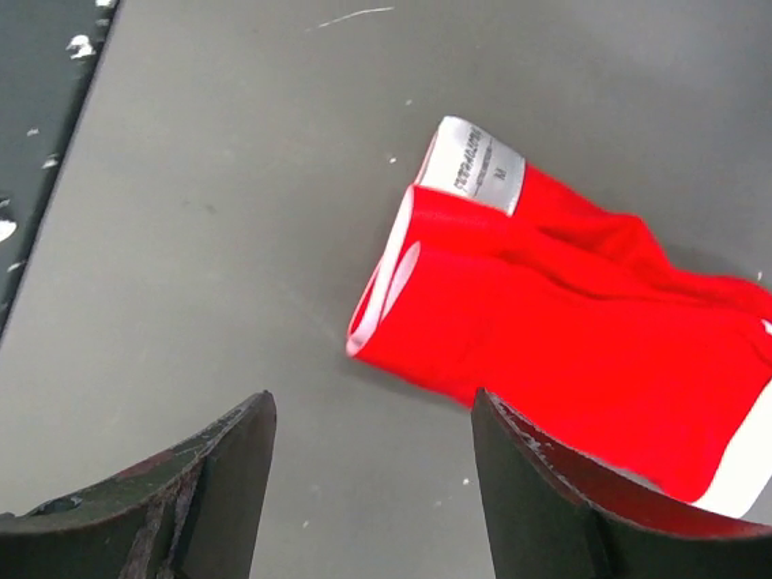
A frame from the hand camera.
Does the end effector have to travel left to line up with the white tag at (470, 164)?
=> no
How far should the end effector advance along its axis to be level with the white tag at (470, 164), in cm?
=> 8.7 cm
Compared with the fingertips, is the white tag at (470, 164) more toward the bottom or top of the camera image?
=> top
